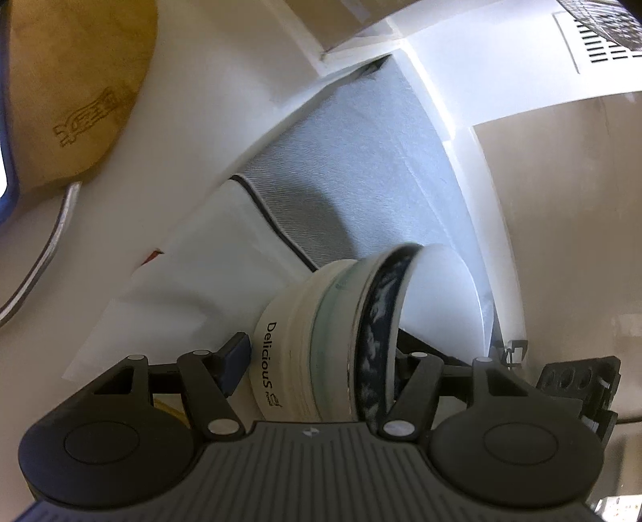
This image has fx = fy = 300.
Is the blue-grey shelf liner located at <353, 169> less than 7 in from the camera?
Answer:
nope
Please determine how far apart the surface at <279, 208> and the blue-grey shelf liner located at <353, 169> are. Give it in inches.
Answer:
3.7 in
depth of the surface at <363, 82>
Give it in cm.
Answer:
26.3 cm
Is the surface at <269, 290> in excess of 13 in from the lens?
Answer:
nope
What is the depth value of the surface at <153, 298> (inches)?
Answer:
5.3 in
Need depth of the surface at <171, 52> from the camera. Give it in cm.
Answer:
14.3 cm
